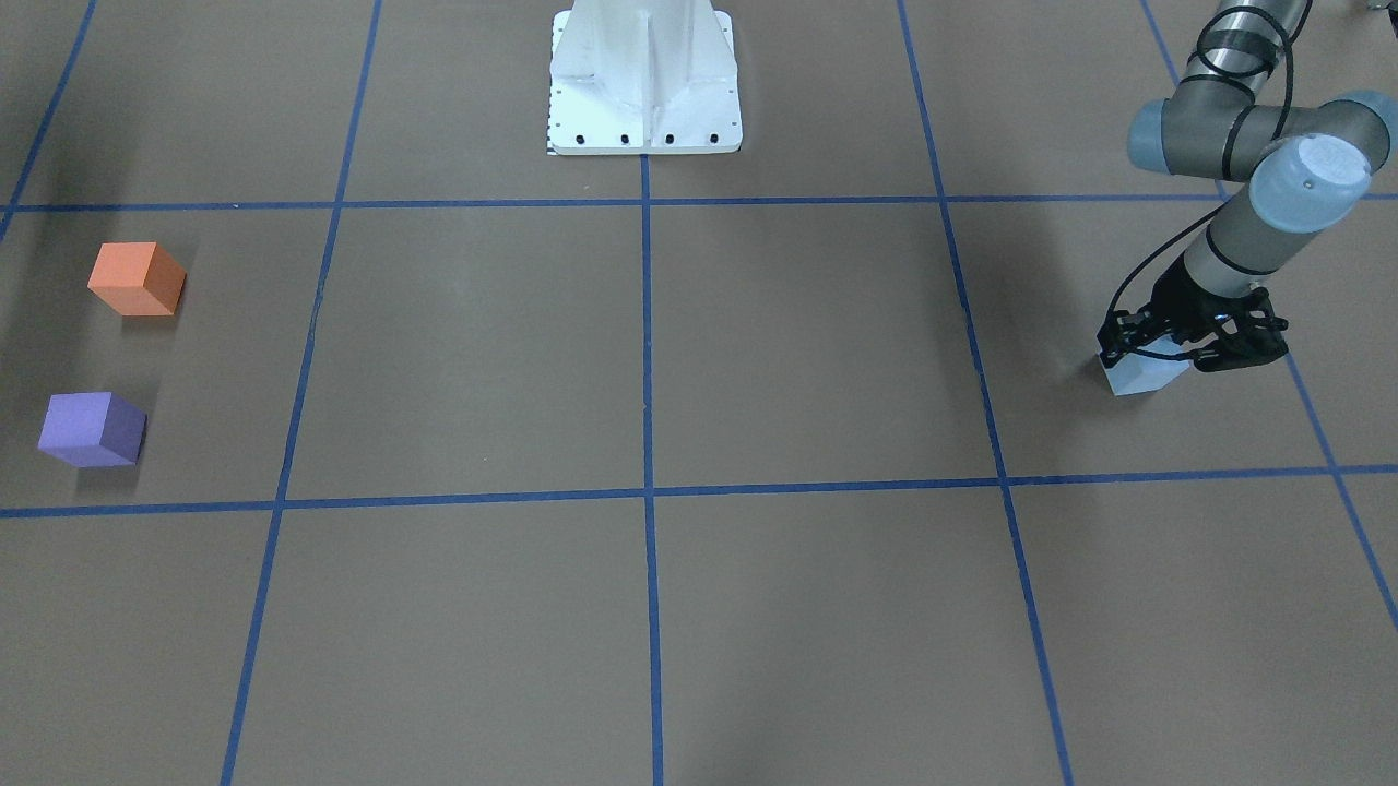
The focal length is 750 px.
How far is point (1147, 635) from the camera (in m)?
0.793
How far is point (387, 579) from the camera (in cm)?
78.4
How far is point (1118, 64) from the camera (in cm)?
114.9
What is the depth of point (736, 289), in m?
0.953
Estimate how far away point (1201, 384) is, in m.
0.927
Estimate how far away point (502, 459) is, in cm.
84.2
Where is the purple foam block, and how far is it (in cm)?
(89, 430), 77.2 cm
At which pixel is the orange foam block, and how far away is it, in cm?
(135, 278), 84.4 cm
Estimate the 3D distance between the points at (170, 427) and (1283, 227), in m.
1.126
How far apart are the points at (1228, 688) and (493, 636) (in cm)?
75.7
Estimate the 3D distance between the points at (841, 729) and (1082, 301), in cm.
61.2
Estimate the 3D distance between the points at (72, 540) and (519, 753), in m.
0.519
